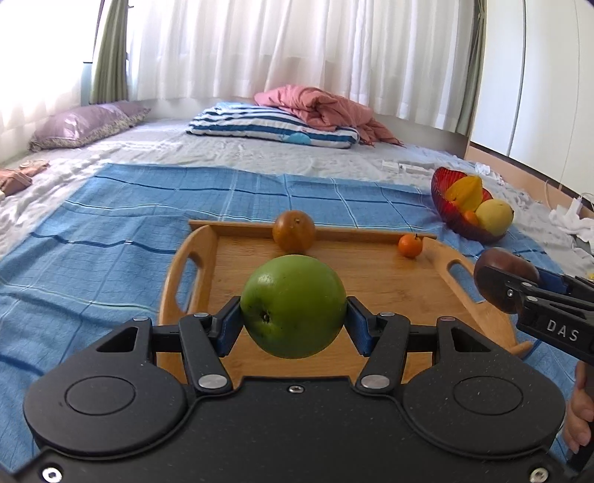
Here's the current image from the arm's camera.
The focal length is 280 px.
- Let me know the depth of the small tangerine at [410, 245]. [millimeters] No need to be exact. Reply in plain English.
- 370 mm.
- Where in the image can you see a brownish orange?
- [294, 230]
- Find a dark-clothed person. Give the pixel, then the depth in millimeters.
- I can't find the dark-clothed person in this picture.
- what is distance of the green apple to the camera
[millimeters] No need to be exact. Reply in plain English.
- Close to 119 mm.
